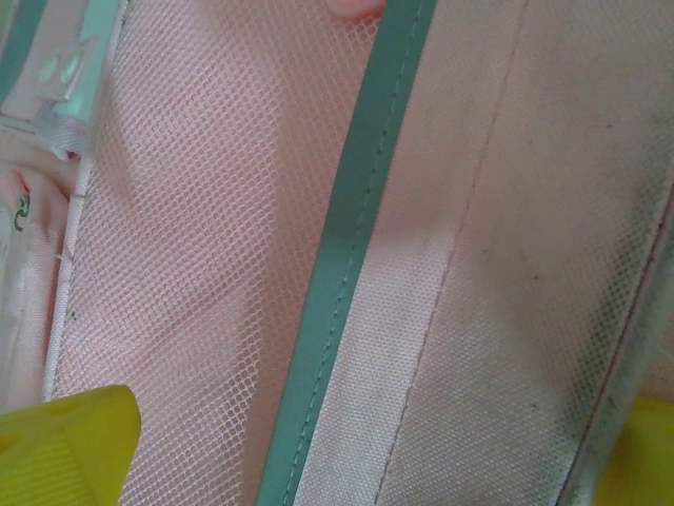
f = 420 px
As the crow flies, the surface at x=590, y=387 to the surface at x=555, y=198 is 1.6 in.
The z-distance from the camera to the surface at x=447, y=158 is 3.7 in.
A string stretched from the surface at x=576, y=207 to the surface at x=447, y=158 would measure 1.2 in.
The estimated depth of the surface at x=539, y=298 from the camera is 3.5 in.
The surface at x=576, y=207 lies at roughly 3.5 in from the camera.
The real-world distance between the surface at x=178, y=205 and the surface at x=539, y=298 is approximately 3.9 in.
